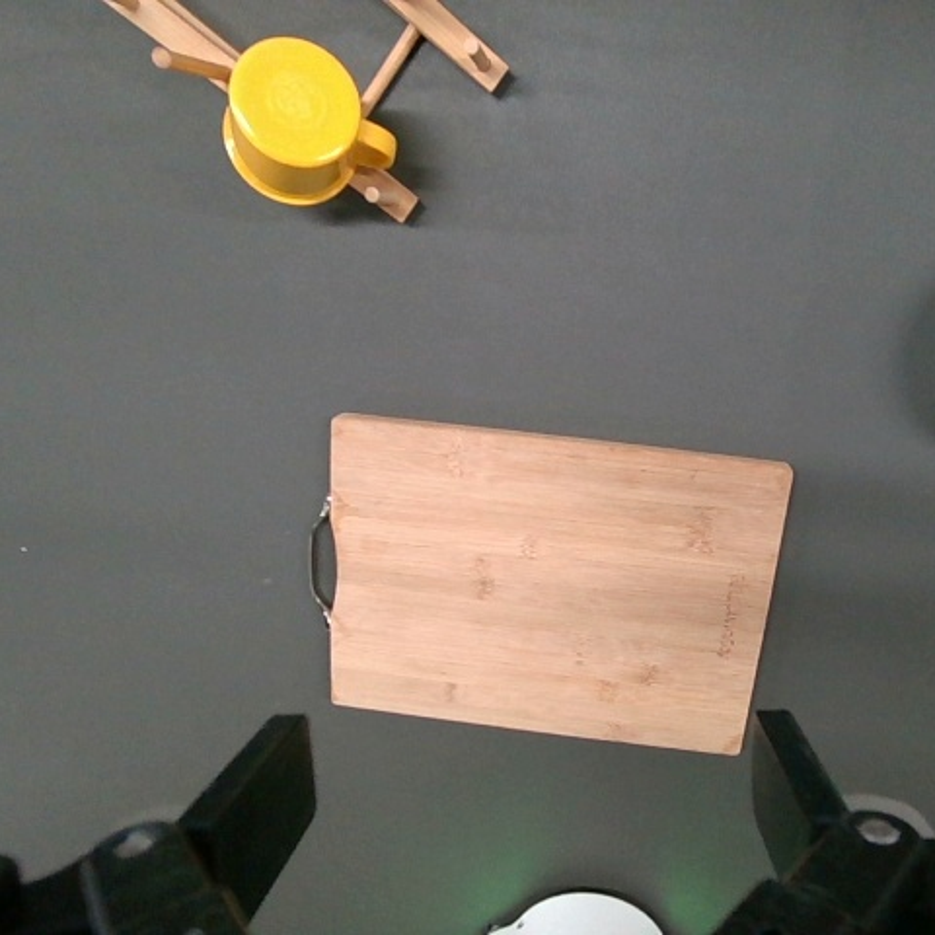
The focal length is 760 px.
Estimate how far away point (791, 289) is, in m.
0.509
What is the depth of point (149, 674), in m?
0.621
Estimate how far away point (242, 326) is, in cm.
53.8
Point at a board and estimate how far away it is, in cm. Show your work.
Position in the image: (540, 583)
Edge pixels: (337, 558), (766, 610)
Apparent span = sqrt((766 - 337)^2 + (610 - 558)^2) = 432 px
Actual span: about 32.4 cm
Depth = focal length * actual span / apparent span = 760 * 32.4 / 432 = 57.0 cm
